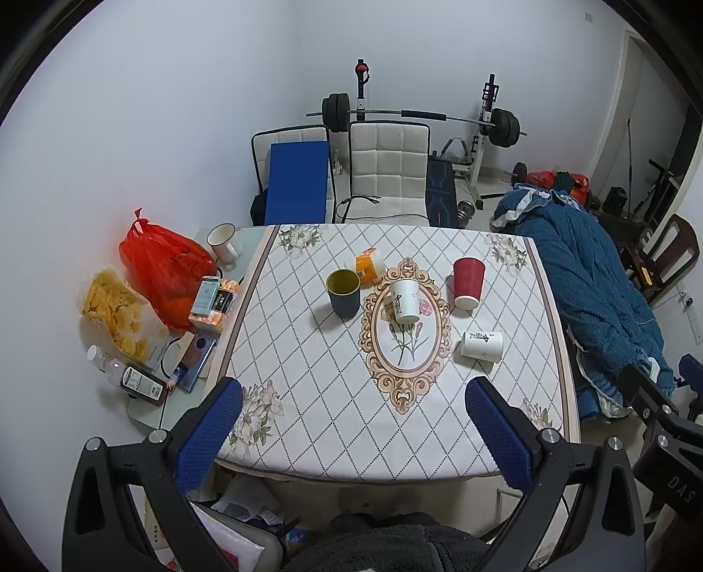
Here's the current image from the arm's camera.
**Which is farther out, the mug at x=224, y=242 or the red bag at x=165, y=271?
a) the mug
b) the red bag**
a

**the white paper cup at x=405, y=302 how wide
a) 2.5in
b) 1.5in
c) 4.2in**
a

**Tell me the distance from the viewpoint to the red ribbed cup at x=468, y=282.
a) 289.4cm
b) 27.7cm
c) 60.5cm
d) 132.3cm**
c

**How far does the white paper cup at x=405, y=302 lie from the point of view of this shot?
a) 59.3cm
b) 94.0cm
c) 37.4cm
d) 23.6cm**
a

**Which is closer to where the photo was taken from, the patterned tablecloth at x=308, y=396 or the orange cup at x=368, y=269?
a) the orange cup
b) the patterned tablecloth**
b

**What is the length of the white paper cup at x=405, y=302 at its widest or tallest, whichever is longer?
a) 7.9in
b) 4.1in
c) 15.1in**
b

